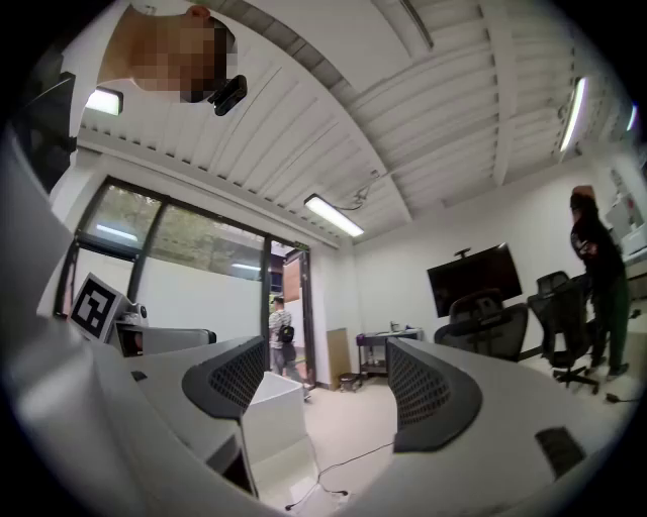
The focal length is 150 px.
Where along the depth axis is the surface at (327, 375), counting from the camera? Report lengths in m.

roughly 2.174m

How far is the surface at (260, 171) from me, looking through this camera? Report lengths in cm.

roughly 161.2cm

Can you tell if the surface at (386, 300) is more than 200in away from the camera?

no

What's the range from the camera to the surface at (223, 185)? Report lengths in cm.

roughly 159.1cm

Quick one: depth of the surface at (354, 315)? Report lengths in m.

roughly 2.780m

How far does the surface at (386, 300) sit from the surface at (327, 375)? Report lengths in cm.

roughly 165.5cm

